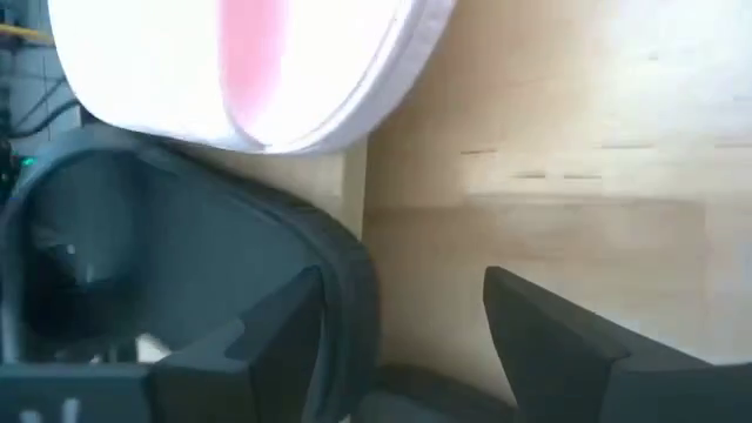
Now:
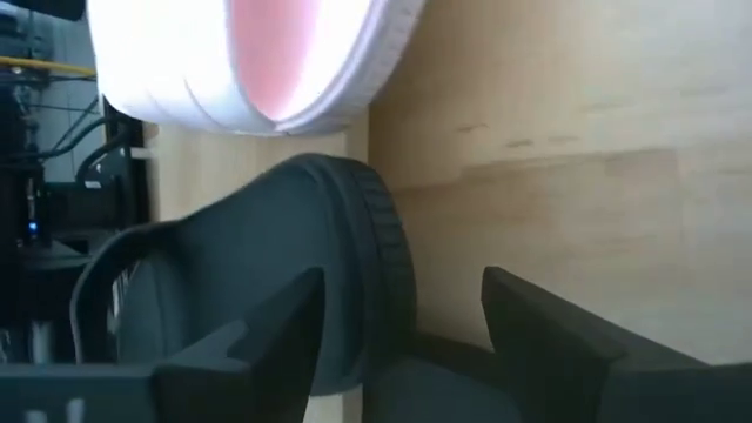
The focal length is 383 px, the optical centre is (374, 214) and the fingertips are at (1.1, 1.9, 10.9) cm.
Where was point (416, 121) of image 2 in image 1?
[417, 135]
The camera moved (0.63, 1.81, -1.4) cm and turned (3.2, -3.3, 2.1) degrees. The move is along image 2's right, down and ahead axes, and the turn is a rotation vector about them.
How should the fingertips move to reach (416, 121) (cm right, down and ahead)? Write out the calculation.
In image 1: (417, 135)
Lens distortion: small
With the camera's turn undone = (417, 135) rotated by (-3.2, 3.3, -2.1) degrees = (436, 155)
Parallax in y = 155 - 121 = 34 px
Pixels from centre = 155 - 214 = -59 px
Depth = (focal length * move down - pixels from centre * move ahead) / parallax = (383 * 1.81 - (-59) * (-1.4)) / 34 = (693.23 - 82.6) / 34 = 610.63 / 34 = 18.0 cm
Right of the camera = (x - centre x) * depth / focal length = (416 - 374) * 18.0 / 383 = 2.0 cm
Down from the camera = (y - centre y) * depth / focal length = (121 - 214) * 18.0 / 383 = -4.4 cm
From the fingertips = (right, down, depth) - fingertips = (2.0, -4.4, 18.0) - (1.1, 1.9, 10.9) = (0.9, -6.3, 7.1) cm
Between the fingers? no
